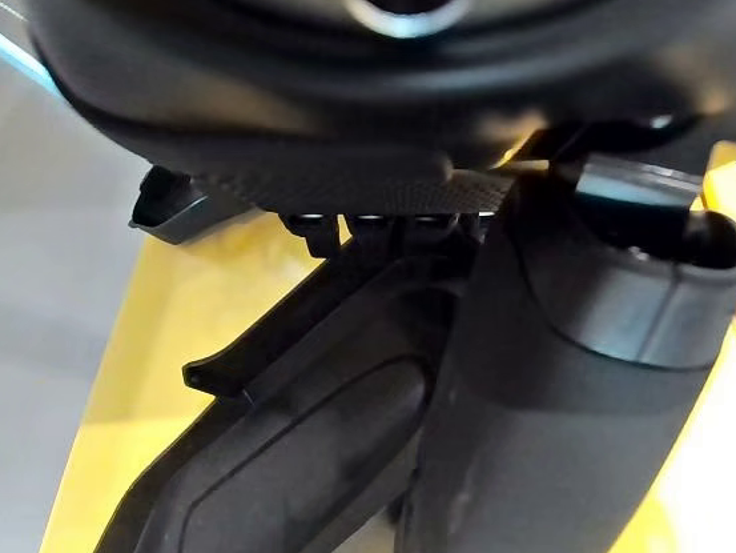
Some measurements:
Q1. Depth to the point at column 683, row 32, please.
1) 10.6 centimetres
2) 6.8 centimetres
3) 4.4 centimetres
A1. 3

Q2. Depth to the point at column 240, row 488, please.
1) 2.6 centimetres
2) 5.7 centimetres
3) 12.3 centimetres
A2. 3

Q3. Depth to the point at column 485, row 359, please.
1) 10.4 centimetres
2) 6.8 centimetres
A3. 2

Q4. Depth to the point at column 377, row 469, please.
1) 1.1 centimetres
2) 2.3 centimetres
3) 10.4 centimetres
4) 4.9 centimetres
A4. 3

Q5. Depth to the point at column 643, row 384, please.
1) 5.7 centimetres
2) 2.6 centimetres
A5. 1

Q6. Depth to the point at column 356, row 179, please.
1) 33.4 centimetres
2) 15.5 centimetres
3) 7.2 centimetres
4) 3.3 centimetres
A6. 3

